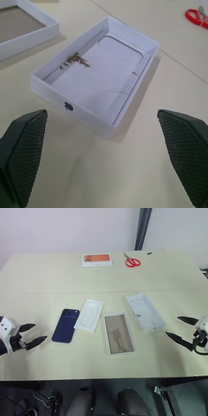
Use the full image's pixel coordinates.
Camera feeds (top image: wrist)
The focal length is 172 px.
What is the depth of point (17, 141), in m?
0.064
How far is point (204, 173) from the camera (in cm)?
6.3
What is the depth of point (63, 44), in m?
0.260
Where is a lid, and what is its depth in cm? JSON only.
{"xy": [94, 86], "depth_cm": 22.1}
